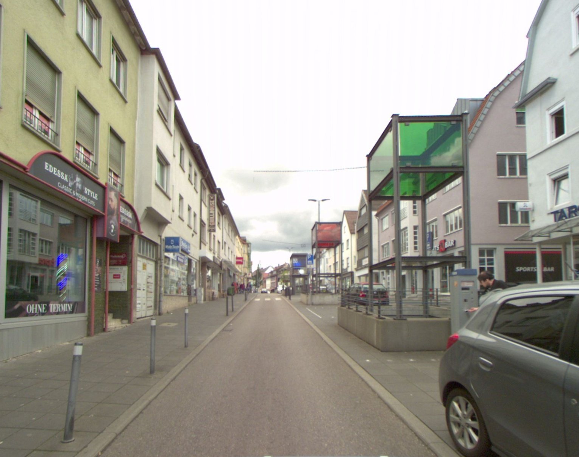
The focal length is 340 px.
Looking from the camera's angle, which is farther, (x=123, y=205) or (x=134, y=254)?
(x=134, y=254)

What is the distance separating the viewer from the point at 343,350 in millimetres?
7776

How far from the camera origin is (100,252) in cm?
930

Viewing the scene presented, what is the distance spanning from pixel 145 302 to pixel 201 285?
392 inches

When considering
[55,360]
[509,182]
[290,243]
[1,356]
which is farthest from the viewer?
[290,243]

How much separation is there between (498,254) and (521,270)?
5.52ft

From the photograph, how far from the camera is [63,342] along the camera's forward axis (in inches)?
285

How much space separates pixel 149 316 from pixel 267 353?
7445 millimetres

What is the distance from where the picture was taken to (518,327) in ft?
8.18

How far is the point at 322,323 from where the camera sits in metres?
12.9

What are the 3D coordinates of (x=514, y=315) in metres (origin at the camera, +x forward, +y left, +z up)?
(2.60, -1.66, -0.66)

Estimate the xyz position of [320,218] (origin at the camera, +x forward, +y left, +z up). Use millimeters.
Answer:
(28828, -2438, 691)

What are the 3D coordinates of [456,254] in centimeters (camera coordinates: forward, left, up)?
(2374, -1104, -182)

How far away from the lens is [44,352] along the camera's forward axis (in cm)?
653

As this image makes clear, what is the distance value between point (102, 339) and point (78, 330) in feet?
2.87

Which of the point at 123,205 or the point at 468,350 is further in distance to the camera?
the point at 123,205

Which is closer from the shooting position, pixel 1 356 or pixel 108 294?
pixel 1 356

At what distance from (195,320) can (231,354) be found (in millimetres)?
6775

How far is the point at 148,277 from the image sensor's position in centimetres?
1320

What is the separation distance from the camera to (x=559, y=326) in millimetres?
2165

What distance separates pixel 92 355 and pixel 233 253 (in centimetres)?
3968

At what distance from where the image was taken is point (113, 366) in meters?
6.17

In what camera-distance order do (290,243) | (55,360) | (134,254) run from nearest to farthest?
(55,360)
(134,254)
(290,243)
